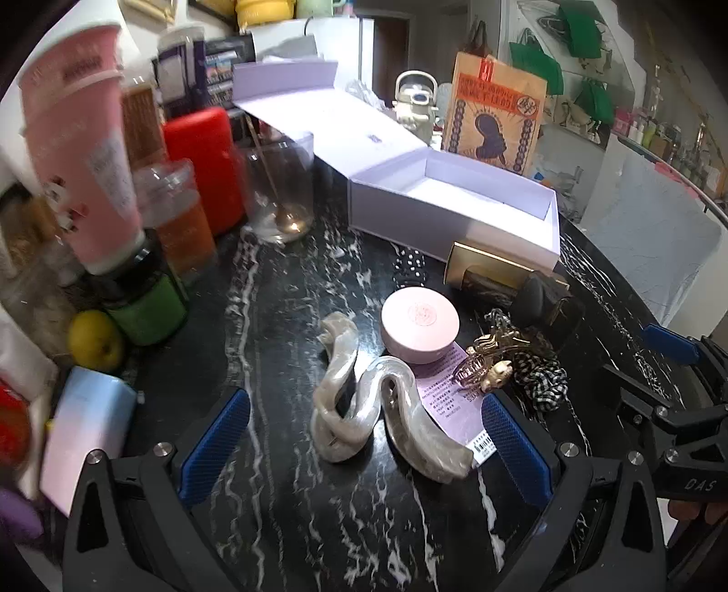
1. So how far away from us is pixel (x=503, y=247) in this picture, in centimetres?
About 22.4 centimetres.
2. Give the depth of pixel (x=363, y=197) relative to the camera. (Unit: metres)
About 0.278 metres.
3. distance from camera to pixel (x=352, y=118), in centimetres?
About 34.5 centimetres.
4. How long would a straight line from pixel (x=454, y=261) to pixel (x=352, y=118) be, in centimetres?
About 29.2 centimetres.
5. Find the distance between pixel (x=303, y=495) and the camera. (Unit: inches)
About 5.0 inches.
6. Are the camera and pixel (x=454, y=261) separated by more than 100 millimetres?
Yes.
